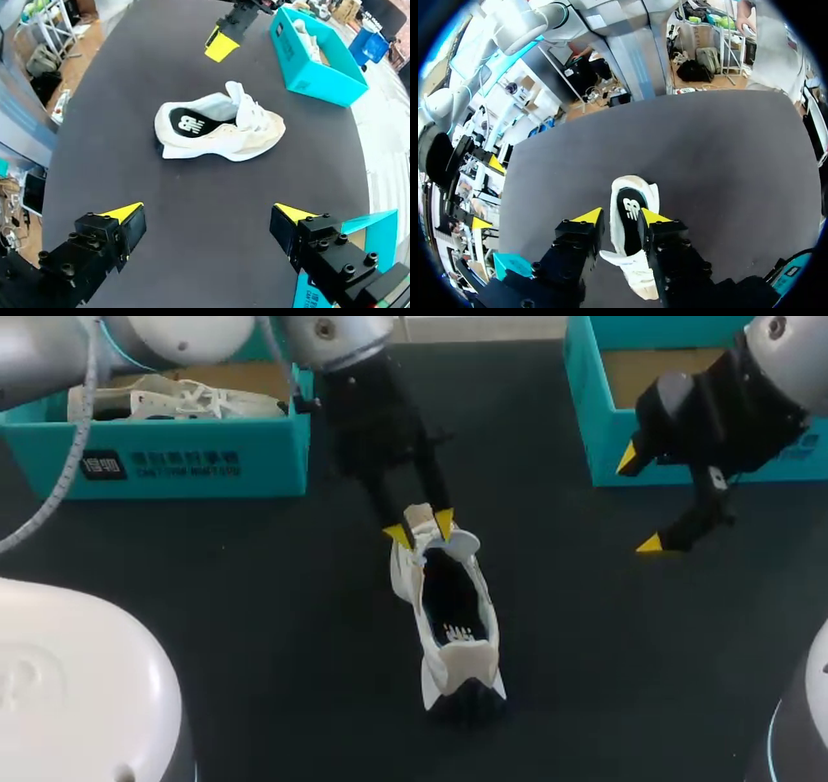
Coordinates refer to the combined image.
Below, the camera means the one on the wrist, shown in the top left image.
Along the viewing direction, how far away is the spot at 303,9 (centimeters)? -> about 186.9 centimeters
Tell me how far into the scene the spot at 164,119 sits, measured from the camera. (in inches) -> about 11.5 inches
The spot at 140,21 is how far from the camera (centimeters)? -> about 53.0 centimeters
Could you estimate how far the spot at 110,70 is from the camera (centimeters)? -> about 43.7 centimeters
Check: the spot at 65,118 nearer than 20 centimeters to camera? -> no
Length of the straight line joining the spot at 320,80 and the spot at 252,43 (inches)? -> about 11.3 inches
